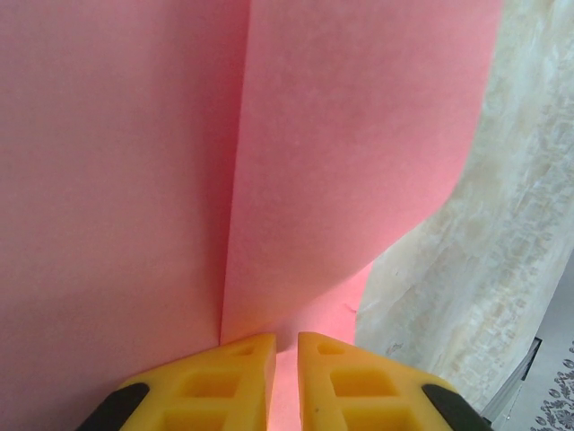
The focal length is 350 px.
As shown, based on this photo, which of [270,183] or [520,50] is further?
[520,50]

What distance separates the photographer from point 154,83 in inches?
2.11

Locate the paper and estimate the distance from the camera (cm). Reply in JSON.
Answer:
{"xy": [126, 180], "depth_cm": 5.5}

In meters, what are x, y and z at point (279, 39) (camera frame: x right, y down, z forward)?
(0.000, -0.033, 0.066)

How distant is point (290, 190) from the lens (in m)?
0.080

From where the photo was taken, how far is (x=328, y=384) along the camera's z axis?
64 mm

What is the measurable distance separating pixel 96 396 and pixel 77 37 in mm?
60

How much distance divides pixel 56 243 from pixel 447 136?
0.117 m

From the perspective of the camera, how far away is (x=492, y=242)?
0.198m

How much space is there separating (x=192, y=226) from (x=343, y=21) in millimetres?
52

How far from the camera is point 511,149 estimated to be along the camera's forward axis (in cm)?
16.7

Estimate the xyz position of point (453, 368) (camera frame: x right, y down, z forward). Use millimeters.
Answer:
(117, 102, 238)

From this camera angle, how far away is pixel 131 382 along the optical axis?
0.212 feet

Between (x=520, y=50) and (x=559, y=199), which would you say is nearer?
(x=520, y=50)

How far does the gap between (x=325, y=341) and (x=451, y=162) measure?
0.277ft

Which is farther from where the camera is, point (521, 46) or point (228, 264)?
point (521, 46)

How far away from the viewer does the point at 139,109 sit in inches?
2.08

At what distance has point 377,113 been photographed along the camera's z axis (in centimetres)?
9.1
